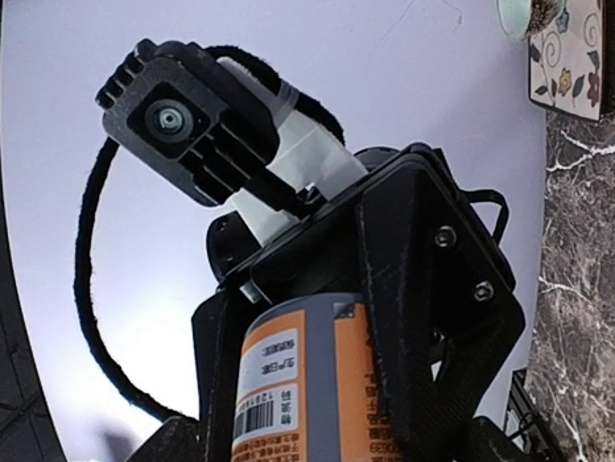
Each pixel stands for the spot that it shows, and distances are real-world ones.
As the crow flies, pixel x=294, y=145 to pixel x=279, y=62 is 53.4cm.
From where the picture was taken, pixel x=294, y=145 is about 15.4cm away.
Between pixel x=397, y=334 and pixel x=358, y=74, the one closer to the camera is pixel x=397, y=334.
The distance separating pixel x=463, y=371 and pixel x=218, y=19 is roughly 66.3cm.
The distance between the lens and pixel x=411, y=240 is 10.6cm.
